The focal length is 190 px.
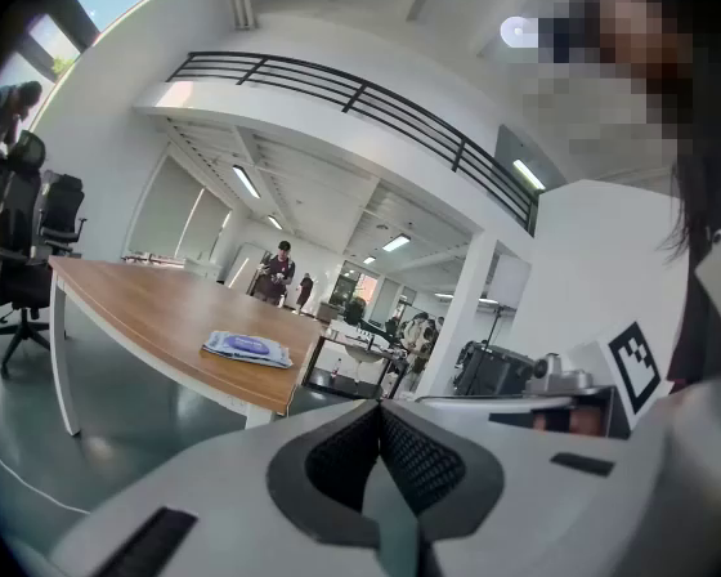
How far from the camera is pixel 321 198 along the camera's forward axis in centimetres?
368.8

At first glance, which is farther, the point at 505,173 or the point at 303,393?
the point at 505,173

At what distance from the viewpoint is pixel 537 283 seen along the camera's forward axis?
201.6cm

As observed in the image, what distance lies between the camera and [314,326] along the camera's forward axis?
1.172 meters

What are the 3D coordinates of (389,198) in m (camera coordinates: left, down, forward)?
(-0.433, -1.397, 2.874)

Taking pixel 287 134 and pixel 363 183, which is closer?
pixel 287 134

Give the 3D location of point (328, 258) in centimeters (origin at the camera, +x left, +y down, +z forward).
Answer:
(79.8, -76.7, 489.0)

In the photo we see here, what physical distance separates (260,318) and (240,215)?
546.7cm

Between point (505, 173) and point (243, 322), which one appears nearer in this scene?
point (243, 322)

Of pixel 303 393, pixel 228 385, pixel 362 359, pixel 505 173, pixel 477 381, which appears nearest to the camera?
pixel 228 385

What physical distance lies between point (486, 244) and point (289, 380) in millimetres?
2502

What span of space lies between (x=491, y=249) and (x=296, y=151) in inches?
116.27

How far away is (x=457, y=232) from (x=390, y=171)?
167.8cm

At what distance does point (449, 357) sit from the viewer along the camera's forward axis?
2.013 metres

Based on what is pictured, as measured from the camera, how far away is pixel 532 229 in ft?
7.949

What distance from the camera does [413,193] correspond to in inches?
82.71

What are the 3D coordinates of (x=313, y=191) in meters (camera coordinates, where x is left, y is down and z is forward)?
(0.903, -1.847, 3.493)

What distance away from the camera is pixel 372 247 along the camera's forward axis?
461.1cm

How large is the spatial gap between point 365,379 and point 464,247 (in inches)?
110.59

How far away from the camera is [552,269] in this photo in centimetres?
185.5

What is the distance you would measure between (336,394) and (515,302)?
1972mm

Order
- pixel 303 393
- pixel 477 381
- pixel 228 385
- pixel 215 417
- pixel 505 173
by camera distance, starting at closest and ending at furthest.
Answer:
pixel 228 385 → pixel 215 417 → pixel 477 381 → pixel 303 393 → pixel 505 173

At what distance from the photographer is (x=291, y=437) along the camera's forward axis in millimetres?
60
